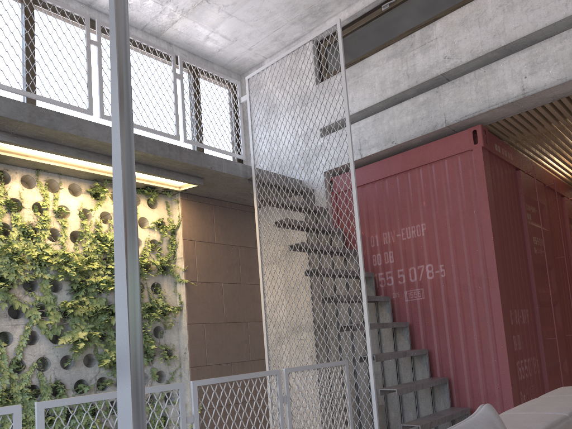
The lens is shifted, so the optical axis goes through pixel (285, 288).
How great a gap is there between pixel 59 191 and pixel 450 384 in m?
4.44

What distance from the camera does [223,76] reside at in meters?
5.50

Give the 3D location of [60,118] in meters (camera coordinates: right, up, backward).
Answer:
(-1.87, 1.42, -4.07)

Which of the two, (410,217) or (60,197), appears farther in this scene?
(410,217)

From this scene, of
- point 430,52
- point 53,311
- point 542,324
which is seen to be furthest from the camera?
point 542,324

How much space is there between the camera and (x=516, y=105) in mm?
4606

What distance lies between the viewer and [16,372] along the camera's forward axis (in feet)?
15.2

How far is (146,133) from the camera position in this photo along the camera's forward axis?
5873 millimetres

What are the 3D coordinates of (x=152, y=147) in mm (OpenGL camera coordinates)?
(-1278, 1354, -4700)

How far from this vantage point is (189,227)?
5900 millimetres

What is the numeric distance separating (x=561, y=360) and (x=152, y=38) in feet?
20.8

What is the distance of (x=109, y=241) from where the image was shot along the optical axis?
5250mm

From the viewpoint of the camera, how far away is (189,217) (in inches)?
233

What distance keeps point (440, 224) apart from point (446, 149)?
0.77 meters

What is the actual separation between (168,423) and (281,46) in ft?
16.5

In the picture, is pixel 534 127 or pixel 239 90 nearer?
pixel 534 127

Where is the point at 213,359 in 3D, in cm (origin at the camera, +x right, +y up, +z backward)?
(-87, -86, -591)

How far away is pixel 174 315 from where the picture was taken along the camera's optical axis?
580 centimetres

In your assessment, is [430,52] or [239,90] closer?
[430,52]

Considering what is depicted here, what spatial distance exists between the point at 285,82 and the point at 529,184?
335 centimetres

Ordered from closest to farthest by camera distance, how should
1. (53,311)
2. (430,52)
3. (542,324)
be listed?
(53,311), (430,52), (542,324)

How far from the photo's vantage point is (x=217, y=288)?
6.10 meters

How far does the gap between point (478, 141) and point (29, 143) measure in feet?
13.6
